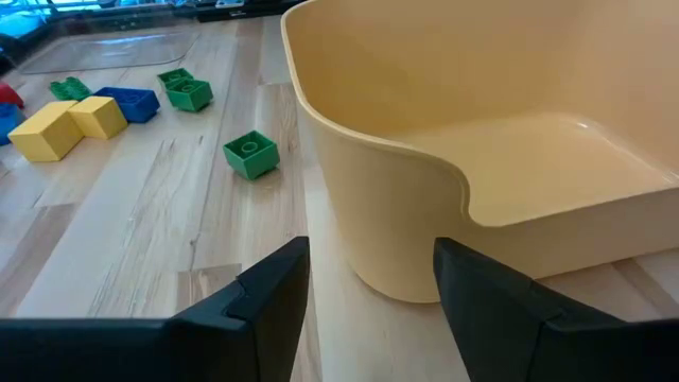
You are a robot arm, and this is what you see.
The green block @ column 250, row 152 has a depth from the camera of 25.5 cm.
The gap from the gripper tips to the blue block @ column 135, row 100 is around 31.9 cm.
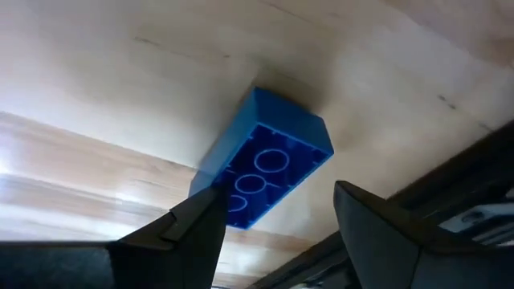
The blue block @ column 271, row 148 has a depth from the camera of 9.3 cm.
